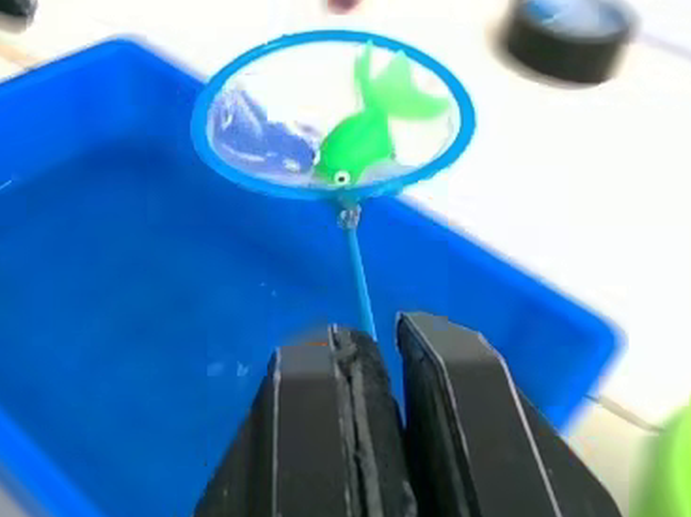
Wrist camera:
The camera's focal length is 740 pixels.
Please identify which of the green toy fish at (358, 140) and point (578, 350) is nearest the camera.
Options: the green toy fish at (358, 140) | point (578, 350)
the green toy fish at (358, 140)

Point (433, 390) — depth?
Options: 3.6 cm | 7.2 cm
7.2 cm

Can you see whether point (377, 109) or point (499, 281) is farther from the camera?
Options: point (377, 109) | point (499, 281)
point (499, 281)

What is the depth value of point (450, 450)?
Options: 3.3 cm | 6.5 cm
6.5 cm

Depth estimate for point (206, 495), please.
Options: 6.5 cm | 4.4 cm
6.5 cm

